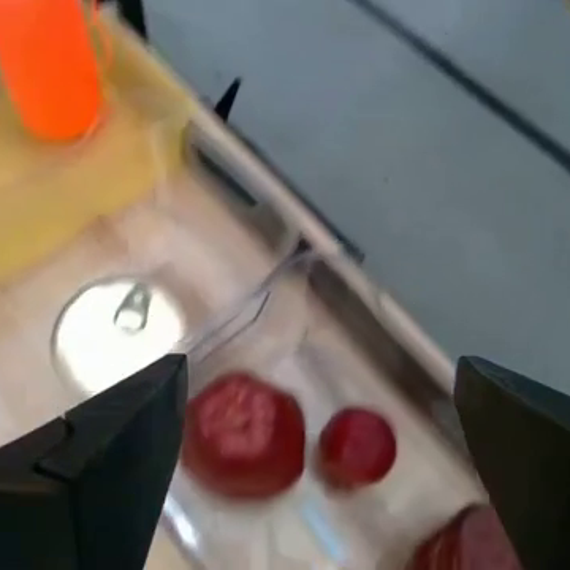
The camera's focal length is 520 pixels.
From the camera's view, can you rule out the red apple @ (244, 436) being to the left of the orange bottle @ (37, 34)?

yes

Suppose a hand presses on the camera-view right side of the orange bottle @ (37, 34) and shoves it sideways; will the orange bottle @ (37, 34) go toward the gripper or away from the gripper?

away from the gripper

